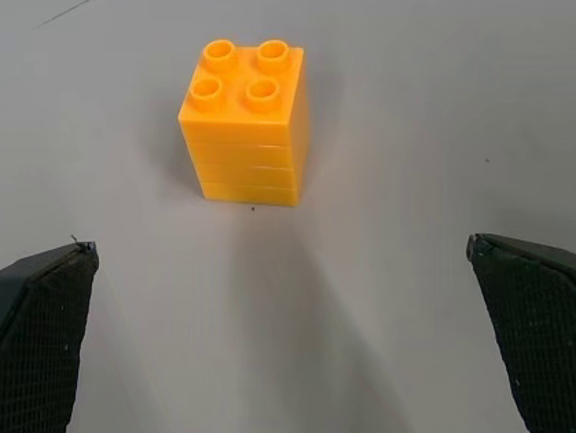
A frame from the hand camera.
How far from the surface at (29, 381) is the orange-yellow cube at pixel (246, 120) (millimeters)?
That's roughly 94 mm.
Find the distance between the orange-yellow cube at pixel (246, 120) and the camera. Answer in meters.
The orange-yellow cube at pixel (246, 120) sits about 0.145 m away.
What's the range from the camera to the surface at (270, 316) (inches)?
About 5.9 in from the camera.
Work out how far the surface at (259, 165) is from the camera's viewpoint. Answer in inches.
Its depth is about 6.1 in.
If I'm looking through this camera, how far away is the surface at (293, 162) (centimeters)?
Around 15.4 cm.
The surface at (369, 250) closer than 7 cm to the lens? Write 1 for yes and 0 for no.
0
